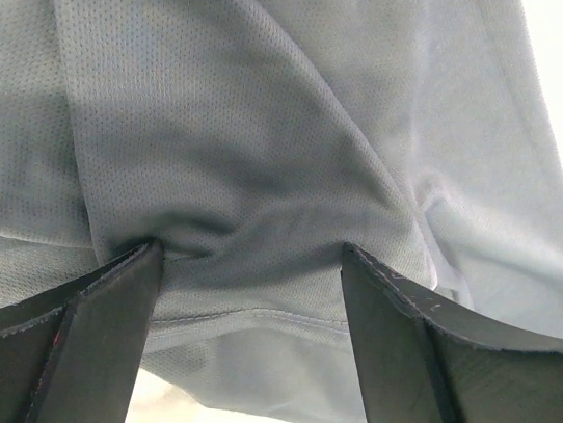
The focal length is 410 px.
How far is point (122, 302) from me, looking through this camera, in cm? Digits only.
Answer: 11.2
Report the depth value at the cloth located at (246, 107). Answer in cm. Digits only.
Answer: 12.6
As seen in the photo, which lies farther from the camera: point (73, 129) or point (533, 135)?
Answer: point (533, 135)
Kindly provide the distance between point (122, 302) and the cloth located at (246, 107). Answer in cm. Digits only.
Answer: 6.8
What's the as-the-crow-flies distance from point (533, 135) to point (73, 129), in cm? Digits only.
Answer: 18.7
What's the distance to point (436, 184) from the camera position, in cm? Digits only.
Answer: 17.8
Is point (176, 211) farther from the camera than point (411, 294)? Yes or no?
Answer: yes
